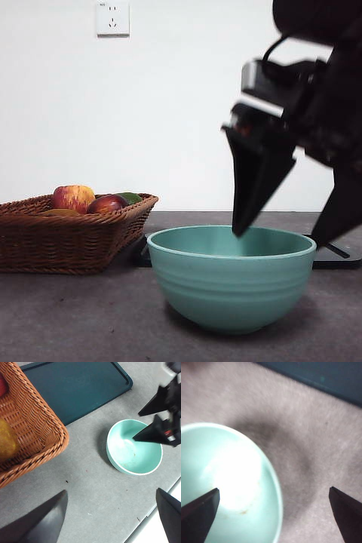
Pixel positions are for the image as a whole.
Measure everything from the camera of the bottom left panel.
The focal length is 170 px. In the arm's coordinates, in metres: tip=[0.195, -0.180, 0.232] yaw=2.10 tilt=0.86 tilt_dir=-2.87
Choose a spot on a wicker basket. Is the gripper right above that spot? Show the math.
Wicker basket: pixel (31, 430)
Where the gripper would land: (80, 521)
Offset right in the image ~ -0.107 m
Offset up in the image ~ 0.158 m
Image right, in the arm's axes = (cos(yaw), sin(yaw)) = (cos(2.10), sin(2.10)) = (-0.505, 0.863)
Image up, in the arm's axes = (-sin(yaw), cos(yaw)) = (-0.863, -0.505)
Move = offset right * image right + offset up * image up = -0.107 * (-0.505, 0.863) + 0.158 * (-0.863, -0.505) = (-0.082, -0.172) m
Target = tip + move = (0.195, -0.180) + (-0.082, -0.172) = (0.113, -0.352) m
Length of the move = sqrt((-0.082)**2 + (-0.172)**2) = 0.191 m
Lined up (within 0.02 m)? 0.191 >= 0.02, so no
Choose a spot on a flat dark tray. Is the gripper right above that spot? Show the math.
Flat dark tray: pixel (76, 388)
Where the gripper would land: (80, 521)
Offset right in the image ~ -0.035 m
Offset up in the image ~ 0.287 m
Image right, in the arm's axes = (cos(yaw), sin(yaw)) = (cos(2.10), sin(2.10)) = (-0.505, 0.863)
Image up, in the arm's axes = (-sin(yaw), cos(yaw)) = (-0.863, -0.505)
Move = offset right * image right + offset up * image up = -0.035 * (-0.505, 0.863) + 0.287 * (-0.863, -0.505) = (-0.230, -0.175) m
Target = tip + move = (0.195, -0.180) + (-0.230, -0.175) = (-0.035, -0.355) m
Length of the move = sqrt((-0.230)**2 + (-0.175)**2) = 0.289 m
Lined up (within 0.02 m)? 0.289 >= 0.02, so no
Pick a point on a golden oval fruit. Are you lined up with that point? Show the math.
Golden oval fruit: pixel (0, 442)
Where the gripper would land: (80, 521)
Offset right in the image ~ -0.135 m
Offset up in the image ~ 0.103 m
Image right, in the arm's axes = (cos(yaw), sin(yaw)) = (cos(2.10), sin(2.10)) = (-0.505, 0.863)
Image up, in the arm's axes = (-sin(yaw), cos(yaw)) = (-0.863, -0.505)
Move = offset right * image right + offset up * image up = -0.135 * (-0.505, 0.863) + 0.103 * (-0.863, -0.505) = (-0.021, -0.169) m
Target = tip + move = (0.195, -0.180) + (-0.021, -0.169) = (0.174, -0.349) m
Length of the move = sqrt((-0.021)**2 + (-0.169)**2) = 0.170 m
Lined up (within 0.02 m)? 0.170 >= 0.02, so no
